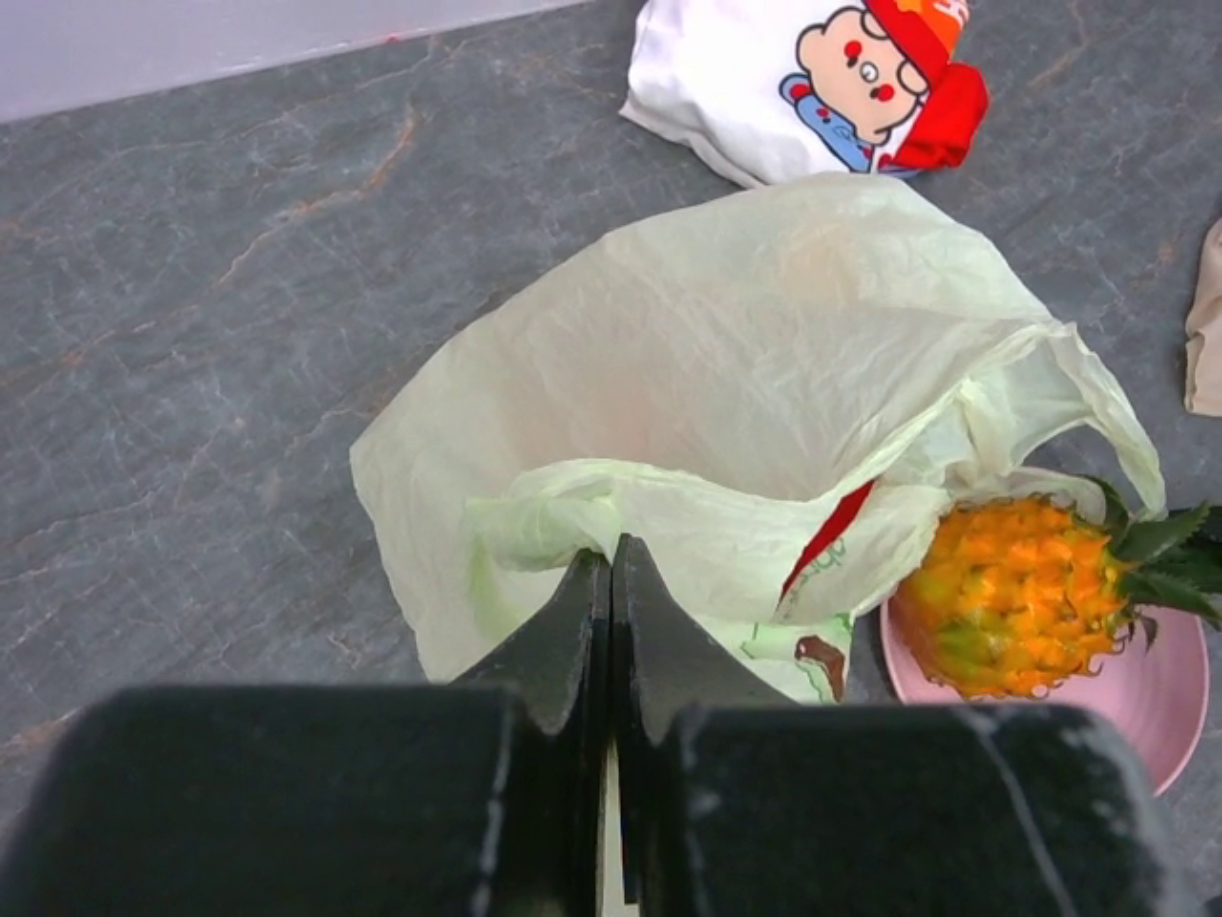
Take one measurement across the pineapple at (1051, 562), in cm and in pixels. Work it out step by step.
Real span ≈ 9.2 cm
Edges: (1040, 498), (1072, 674)
Span in the image = √((1072 − 1040)² + (674 − 498)²) = 179 px
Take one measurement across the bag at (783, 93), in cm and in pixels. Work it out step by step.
Real span ≈ 24.9 cm
Edges: (629, 93), (986, 93)
Span in the image = 986 − 629 = 357 px
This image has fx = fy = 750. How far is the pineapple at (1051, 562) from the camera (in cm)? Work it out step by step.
Depth = focal length × real span ÷ span in the image = 750 × 9.2 ÷ 179 = 38.5 cm
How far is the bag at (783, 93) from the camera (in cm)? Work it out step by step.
Depth = focal length × real span ÷ span in the image = 750 × 24.9 ÷ 357 = 52.3 cm
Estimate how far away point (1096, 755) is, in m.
0.032
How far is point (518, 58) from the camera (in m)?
0.538
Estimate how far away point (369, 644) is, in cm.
40.7
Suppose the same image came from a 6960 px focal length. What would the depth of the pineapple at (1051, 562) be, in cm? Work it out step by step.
Depth = focal length × real span ÷ span in the image = 6960 × 9.2 ÷ 179 = 357.7 cm
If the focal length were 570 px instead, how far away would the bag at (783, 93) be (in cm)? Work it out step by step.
Depth = focal length × real span ÷ span in the image = 570 × 24.9 ÷ 357 = 39.8 cm
